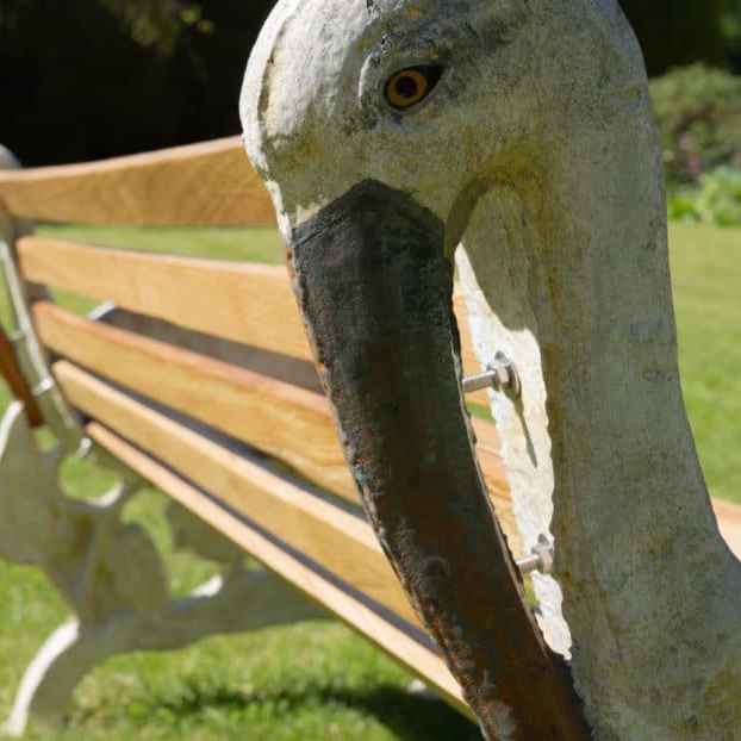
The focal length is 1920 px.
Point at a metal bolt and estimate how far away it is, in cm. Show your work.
Location: (496, 377)
Opposite edges: (464, 383), (516, 373)
Size in the image = √((516 − 464)² + (383 − 373)²) = 53 px
Physical size ≈ 2.4 cm
Depth = focal length × physical size / size in the image = 1920 × 2.4 / 53 = 86.9 cm
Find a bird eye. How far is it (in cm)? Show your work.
Location: (411, 85)
Opposite edges: (387, 100), (441, 67)
Size in the image = √((441 − 387)² + (100 − 67)²) = 63 px
Physical size ≈ 2.6 cm
Depth = focal length × physical size / size in the image = 1920 × 2.6 / 63 = 79.2 cm
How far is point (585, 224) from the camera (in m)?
0.821
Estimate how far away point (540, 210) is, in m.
0.825
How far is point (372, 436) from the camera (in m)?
0.803
